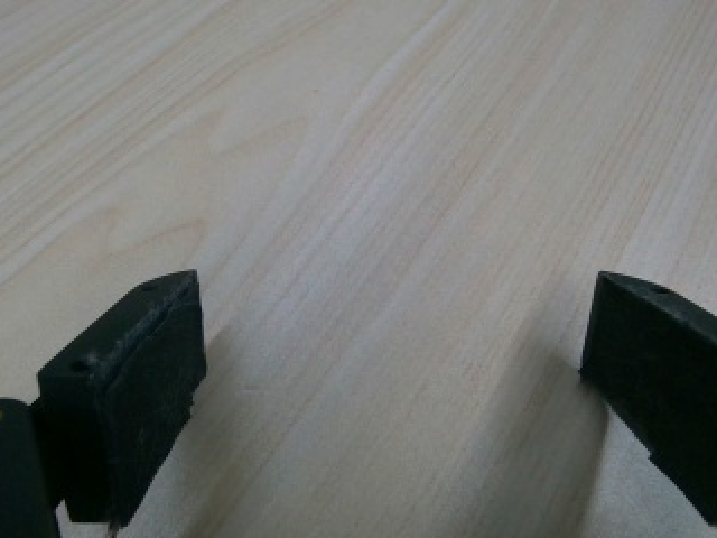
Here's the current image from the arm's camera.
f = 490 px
Along the camera's viewing axis, the spot at (697, 57) is 15 centimetres out.
Along the camera's viewing axis, the spot at (559, 317) is 11 centimetres out.
Along the camera's viewing axis, the spot at (453, 229) is 12 centimetres out.
Along the camera's viewing axis, the spot at (429, 362) is 11 centimetres out.
Along the camera's viewing axis, the spot at (514, 480) is 10 centimetres out.
Along the camera's viewing axis, the spot at (688, 386) is 7 centimetres out.
